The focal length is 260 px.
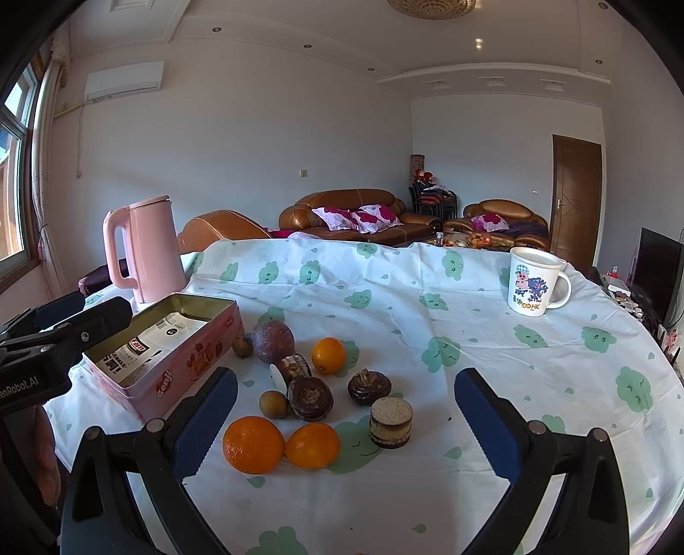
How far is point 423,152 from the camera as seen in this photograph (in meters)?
4.15

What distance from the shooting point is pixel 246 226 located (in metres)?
1.41

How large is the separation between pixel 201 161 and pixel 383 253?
2423 mm

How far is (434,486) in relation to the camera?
142mm

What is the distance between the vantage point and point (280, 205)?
2794mm

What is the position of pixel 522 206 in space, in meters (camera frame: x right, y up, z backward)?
(2.628, 1.298, -3.090)

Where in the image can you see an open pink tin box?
(141,395)

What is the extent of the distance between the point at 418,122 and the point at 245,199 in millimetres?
3565

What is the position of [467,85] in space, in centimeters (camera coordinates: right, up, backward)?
(193.8, 331.7, -283.2)

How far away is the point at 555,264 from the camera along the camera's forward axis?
31.4 cm

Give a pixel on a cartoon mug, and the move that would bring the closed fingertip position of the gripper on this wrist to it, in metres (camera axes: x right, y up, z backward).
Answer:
(534,282), offset (0.292, 0.055, -0.201)

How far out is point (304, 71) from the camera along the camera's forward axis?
2.37 meters

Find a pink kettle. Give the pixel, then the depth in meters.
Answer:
(145, 250), 0.417 meters

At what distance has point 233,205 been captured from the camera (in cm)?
240.0

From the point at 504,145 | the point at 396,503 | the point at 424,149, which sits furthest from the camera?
the point at 424,149

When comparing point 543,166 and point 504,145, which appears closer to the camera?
point 543,166

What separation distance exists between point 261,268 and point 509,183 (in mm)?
4283

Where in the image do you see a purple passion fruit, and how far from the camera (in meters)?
(273, 335), 0.261 meters

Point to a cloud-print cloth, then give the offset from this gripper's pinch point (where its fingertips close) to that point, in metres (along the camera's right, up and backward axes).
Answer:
[513, 363], offset (0.198, -0.046, -0.128)

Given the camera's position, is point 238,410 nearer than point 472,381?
No

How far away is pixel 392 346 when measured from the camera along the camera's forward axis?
30.8 centimetres

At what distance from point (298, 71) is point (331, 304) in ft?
11.16
